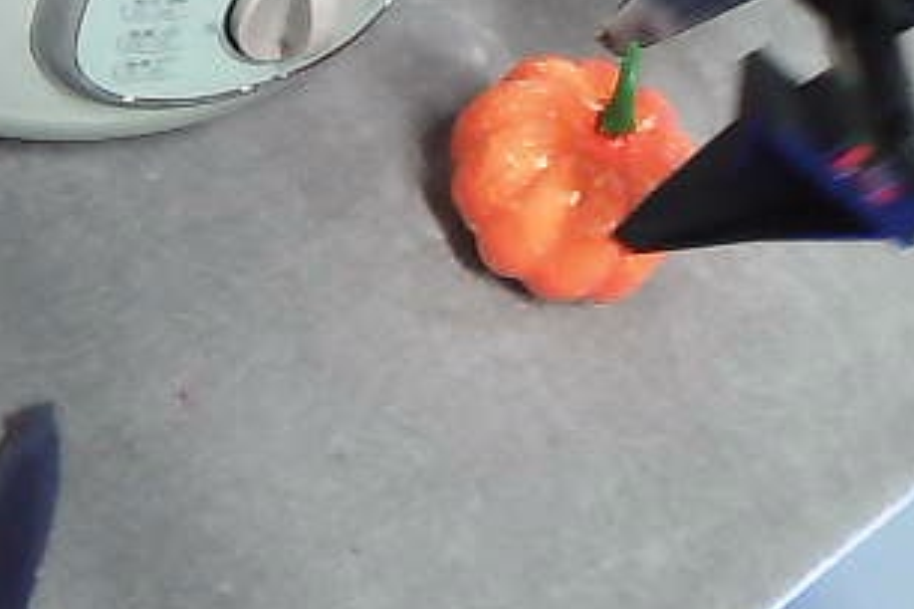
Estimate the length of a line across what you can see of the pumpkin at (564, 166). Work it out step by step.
Physical size ≈ 8.4 cm
Edge pixels: (529, 290), (596, 57)
Size in the image = sqrt((596 - 529)^2 + (290 - 57)^2) = 242 px
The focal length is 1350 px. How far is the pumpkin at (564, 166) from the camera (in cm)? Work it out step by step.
Depth = focal length * physical size / size in the image = 1350 * 8.4 / 242 = 46.9 cm
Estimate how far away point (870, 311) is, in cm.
50.1
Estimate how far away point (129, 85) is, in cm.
36.2
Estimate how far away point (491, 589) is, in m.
0.390
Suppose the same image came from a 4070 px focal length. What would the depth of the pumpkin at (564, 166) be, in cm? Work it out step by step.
Depth = focal length * physical size / size in the image = 4070 * 8.4 / 242 = 141.3 cm
